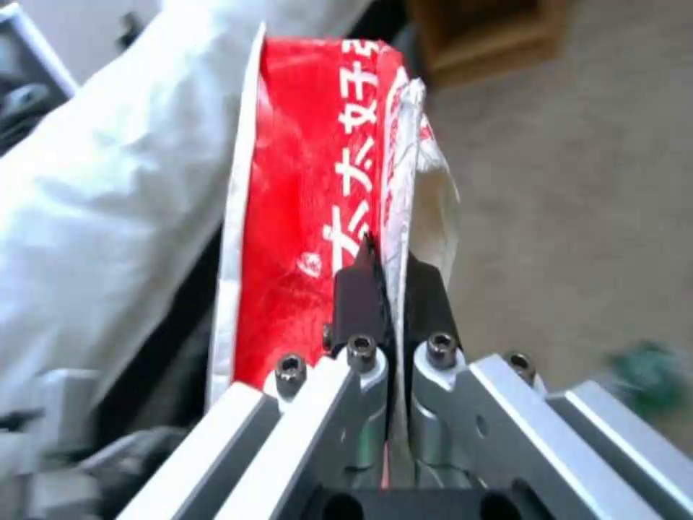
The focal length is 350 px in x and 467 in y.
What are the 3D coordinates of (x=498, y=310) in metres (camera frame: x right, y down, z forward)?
(0.278, 0.068, 0.644)

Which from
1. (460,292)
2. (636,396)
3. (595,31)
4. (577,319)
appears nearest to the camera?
(636,396)

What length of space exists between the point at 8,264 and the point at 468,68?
121.9 centimetres

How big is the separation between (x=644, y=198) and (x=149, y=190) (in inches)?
34.17

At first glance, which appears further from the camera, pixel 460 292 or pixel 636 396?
pixel 460 292

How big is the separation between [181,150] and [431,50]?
913mm

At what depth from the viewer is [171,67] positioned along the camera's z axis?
0.624 metres

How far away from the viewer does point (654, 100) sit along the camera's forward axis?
0.745 m

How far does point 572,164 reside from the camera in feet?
2.481

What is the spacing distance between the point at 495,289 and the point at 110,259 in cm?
67.2

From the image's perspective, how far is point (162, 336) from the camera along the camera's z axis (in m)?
0.659

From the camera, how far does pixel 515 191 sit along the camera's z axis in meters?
0.794

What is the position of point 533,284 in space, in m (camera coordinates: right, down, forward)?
(0.341, 0.032, 0.639)

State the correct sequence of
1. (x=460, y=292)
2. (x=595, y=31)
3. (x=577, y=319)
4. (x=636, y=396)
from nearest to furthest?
(x=636, y=396) < (x=577, y=319) < (x=460, y=292) < (x=595, y=31)

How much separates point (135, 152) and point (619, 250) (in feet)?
2.703

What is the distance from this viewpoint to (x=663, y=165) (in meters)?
0.645

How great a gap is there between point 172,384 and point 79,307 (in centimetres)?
24.4

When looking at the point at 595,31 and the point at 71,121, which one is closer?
the point at 71,121

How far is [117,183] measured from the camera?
558mm

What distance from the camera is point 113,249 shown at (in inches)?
21.82

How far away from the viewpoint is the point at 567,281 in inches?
24.01

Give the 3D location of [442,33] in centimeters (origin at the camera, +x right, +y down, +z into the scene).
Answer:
(32.8, -58.9, 120.8)

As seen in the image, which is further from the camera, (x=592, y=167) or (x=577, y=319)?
(x=592, y=167)
